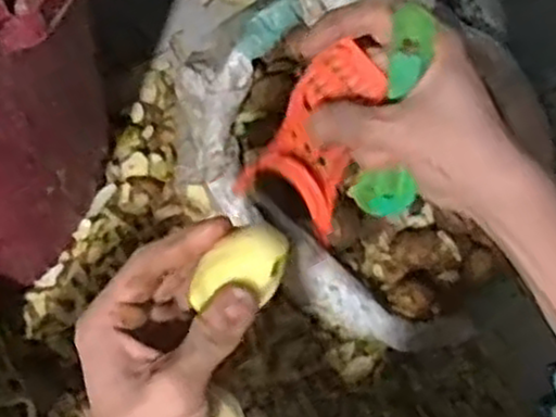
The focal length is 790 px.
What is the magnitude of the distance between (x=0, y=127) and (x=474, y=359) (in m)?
0.613

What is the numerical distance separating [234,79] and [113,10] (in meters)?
0.315

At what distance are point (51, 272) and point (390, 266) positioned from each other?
0.392 metres

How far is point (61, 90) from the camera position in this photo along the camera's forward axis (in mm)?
780

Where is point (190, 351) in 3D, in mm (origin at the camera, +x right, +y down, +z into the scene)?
(-38, 62, 343)

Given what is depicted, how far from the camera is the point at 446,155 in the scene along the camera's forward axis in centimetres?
40.1

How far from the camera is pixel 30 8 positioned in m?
0.472

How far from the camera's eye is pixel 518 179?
1.330 feet

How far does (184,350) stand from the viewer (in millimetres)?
343

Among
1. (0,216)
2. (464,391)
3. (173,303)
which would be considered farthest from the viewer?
(464,391)

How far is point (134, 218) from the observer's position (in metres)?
0.902

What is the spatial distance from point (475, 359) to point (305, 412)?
233 mm

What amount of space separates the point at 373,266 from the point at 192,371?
1.887 ft

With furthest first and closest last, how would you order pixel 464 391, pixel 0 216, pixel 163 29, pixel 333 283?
1. pixel 163 29
2. pixel 464 391
3. pixel 333 283
4. pixel 0 216

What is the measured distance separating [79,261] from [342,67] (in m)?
0.561

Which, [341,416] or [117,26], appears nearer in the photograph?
[341,416]

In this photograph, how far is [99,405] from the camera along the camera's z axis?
0.356m

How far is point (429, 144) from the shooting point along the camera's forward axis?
40.0 cm

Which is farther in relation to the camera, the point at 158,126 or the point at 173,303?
the point at 158,126

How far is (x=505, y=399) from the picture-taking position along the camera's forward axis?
0.944 meters

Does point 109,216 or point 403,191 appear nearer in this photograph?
point 403,191

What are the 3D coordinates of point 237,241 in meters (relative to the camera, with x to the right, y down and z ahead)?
(-0.018, 0.015, 0.356)

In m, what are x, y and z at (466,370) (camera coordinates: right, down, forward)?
(0.222, 0.191, 0.938)
